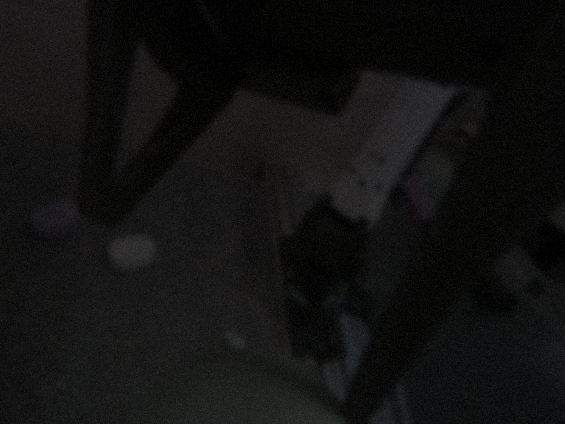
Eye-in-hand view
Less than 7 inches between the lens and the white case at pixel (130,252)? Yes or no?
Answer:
No.
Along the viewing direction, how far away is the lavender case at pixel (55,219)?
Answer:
Estimated at 16.1 inches.
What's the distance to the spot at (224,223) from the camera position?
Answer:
Roughly 21.7 inches.
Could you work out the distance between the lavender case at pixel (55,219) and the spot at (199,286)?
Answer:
It comes to 8.2 inches.
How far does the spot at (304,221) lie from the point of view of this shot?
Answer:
The depth is 16.2 inches.
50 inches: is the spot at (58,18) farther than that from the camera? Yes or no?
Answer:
No.
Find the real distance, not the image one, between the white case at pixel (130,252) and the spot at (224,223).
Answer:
It's about 6.7 inches.
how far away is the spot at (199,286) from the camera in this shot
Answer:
Close to 17.4 inches.
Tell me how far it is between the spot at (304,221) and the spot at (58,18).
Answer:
They're about 20.3 inches apart.
